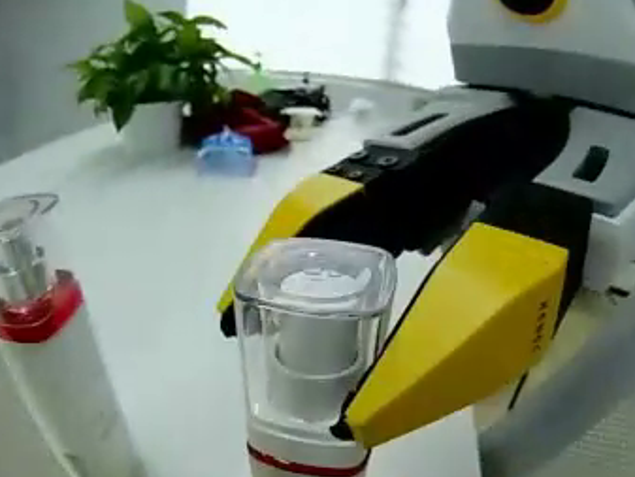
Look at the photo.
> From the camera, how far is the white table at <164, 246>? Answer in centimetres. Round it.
Its depth is about 45 cm.
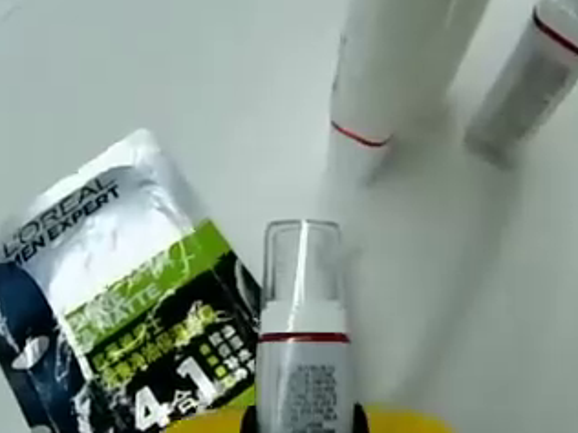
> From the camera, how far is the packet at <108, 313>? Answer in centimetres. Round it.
Its depth is about 14 cm.
